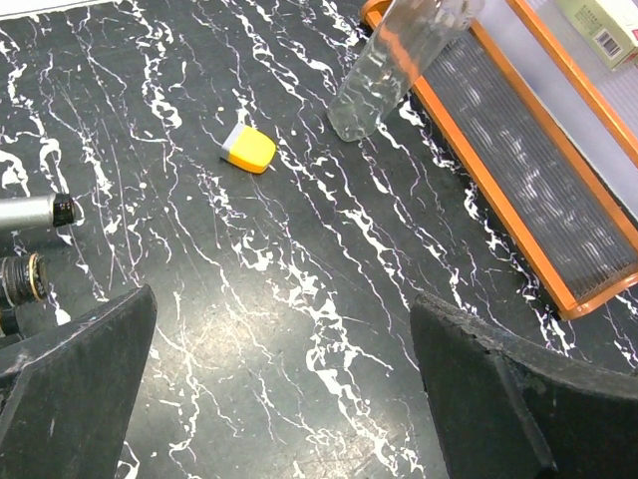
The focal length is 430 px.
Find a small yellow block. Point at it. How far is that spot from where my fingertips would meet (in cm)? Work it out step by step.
Where the fingertips would meet: at (279, 295), depth ~ 14.9 cm
Small yellow block: at (251, 150), depth ~ 47.3 cm
Ahead = object depth - fingertip depth = 47.3 - 14.9 = 32.4 cm
Right of the fingertips ~ -3.5 cm
Down from the fingertips ~ -12.0 cm
Straight-line distance = sqrt(ahead**2 + right**2 + down**2) = sqrt(32.4**2 + (-3.5)**2 + (-12.0)**2) = 34.7 cm
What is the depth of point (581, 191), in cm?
60.2
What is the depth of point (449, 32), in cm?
39.6
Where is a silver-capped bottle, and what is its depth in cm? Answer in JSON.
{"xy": [21, 214], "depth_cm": 35.1}
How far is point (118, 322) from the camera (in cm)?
11.8
